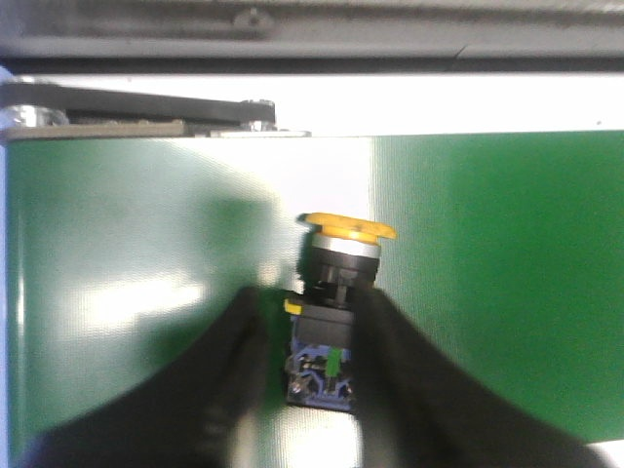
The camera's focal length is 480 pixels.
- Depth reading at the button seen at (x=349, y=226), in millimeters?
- 196 mm
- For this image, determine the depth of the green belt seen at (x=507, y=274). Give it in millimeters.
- 225 mm
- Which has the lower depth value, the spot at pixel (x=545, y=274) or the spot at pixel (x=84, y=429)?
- the spot at pixel (x=84, y=429)
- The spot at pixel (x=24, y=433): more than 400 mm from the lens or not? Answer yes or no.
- no
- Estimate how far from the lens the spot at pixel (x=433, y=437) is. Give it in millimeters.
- 72 mm
